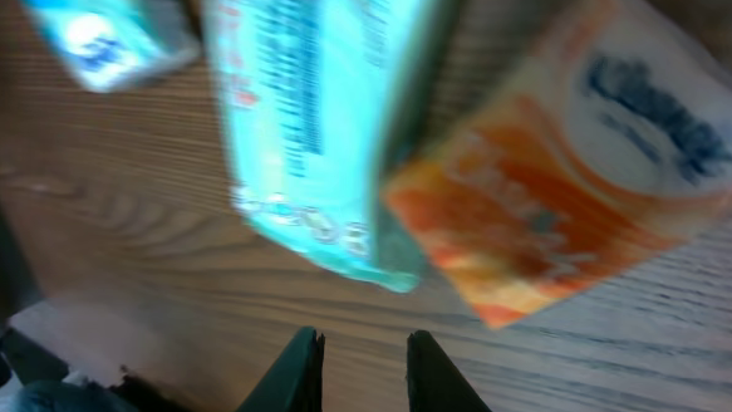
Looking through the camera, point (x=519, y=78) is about 0.08 meters away.
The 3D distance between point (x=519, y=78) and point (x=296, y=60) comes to 0.05 meters.
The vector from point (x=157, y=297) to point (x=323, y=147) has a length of 0.23 meters.
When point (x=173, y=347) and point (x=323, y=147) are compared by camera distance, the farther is point (x=173, y=347).
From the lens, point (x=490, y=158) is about 0.09 meters away.
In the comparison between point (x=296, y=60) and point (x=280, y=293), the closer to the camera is point (x=296, y=60).
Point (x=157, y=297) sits 0.28 meters from the camera.
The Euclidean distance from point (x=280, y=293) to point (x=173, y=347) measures 0.15 meters.
